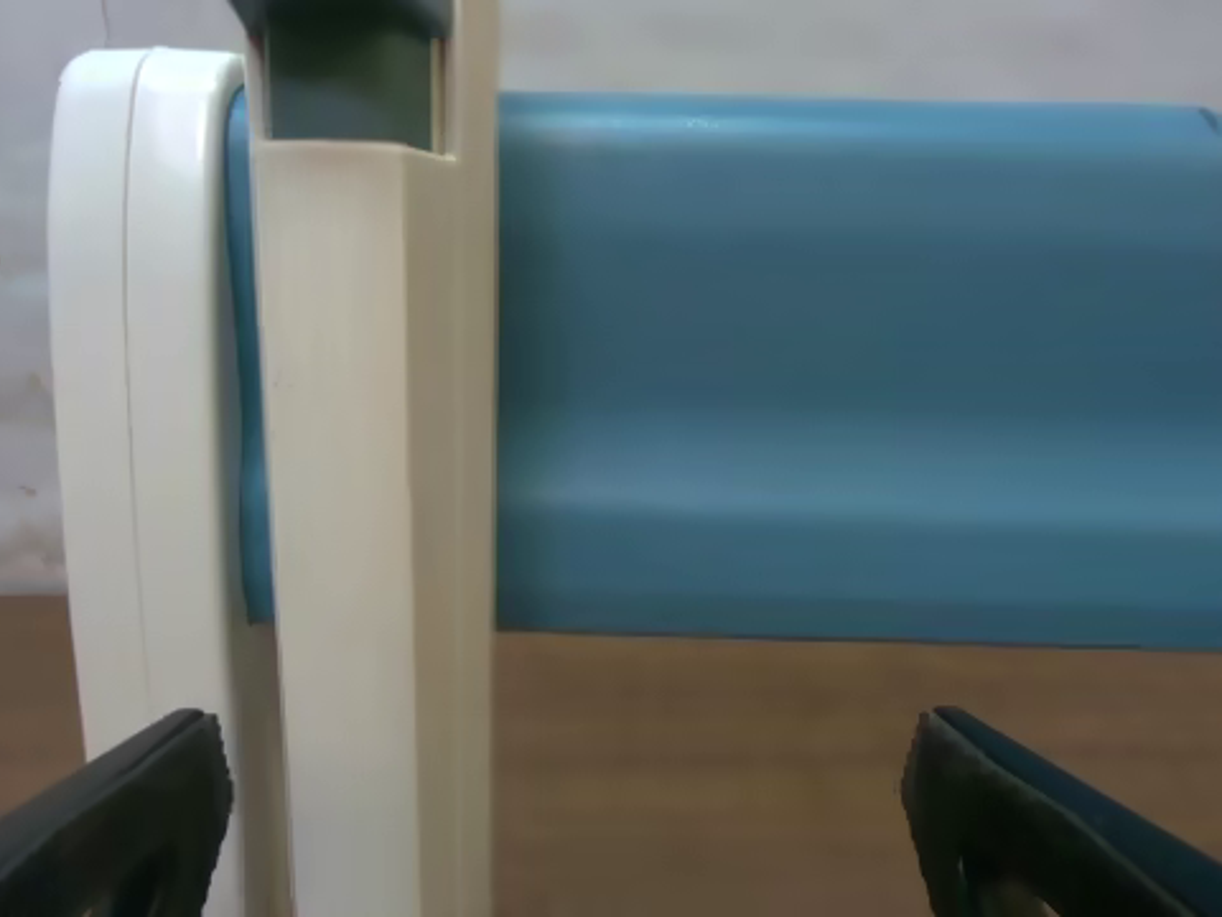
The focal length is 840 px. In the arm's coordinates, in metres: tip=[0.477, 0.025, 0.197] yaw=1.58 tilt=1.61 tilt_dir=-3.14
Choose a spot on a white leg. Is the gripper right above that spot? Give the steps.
White leg: at (138, 383)
Where the gripper would land: below the picture
Offset right in the picture: about -0.057 m
Offset up in the picture: about 0.026 m
Picture right, in the arm's axes = (cos(yaw), sin(yaw)) = (cos(1.58), sin(1.58)) = (-0.009, 1.000)
Picture up, in the arm's axes = (-sin(yaw), cos(yaw)) = (-1.000, -0.009)
Move = offset right * picture right + offset up * picture up = -0.057 * (-0.009, 1.000) + 0.026 * (-1.000, -0.009) = (-0.025, -0.057) m
Goal = tip + move = (0.477, 0.025) + (-0.025, -0.057) = (0.452, -0.032) m
Length of the move = sqrt((-0.025)^2 + (-0.057)^2) = 0.062 m
Lined up (within 0.02 m)? 0.062 >= 0.02, so no
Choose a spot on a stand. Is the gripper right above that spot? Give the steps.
Stand: at (899, 357)
Where the gripper would land: below the picture
Offset right in the picture: about 0.044 m
Offset up in the picture: about 0.034 m
Picture right, in the arm's axes = (cos(yaw), sin(yaw)) = (cos(1.58), sin(1.58)) = (-0.009, 1.000)
Picture up, in the arm's axes = (-sin(yaw), cos(yaw)) = (-1.000, -0.009)
Move = offset right * picture right + offset up * picture up = 0.044 * (-0.009, 1.000) + 0.034 * (-1.000, -0.009) = (-0.034, 0.044) m
Goal = tip + move = (0.477, 0.025) + (-0.034, 0.044) = (0.443, 0.069) m
Length of the move = sqrt((-0.034)^2 + 0.044^2) = 0.056 m
Lined up (within 0.02 m)? 0.056 >= 0.02, so no
